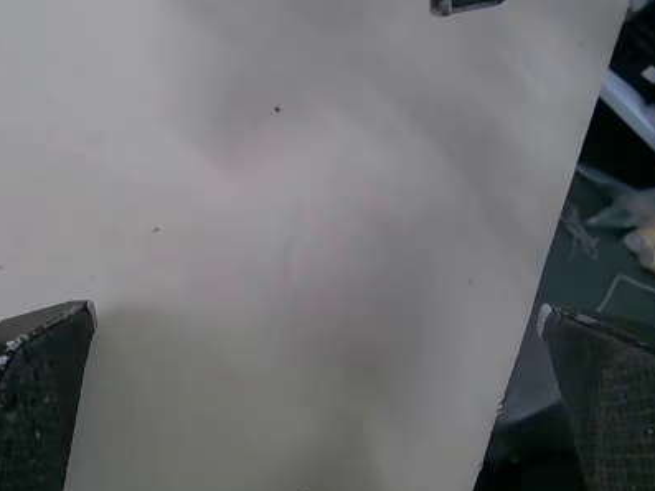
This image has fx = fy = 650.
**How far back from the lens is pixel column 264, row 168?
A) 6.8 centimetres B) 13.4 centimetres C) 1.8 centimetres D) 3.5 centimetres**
B) 13.4 centimetres

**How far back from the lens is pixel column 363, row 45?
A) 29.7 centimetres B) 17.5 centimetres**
B) 17.5 centimetres

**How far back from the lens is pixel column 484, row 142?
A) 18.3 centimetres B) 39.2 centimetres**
A) 18.3 centimetres

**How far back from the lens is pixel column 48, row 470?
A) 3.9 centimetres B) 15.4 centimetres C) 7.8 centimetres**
C) 7.8 centimetres

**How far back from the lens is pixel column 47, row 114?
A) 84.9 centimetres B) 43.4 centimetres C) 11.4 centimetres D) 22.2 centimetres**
C) 11.4 centimetres

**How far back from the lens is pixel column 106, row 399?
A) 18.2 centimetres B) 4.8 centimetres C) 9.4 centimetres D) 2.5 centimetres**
C) 9.4 centimetres

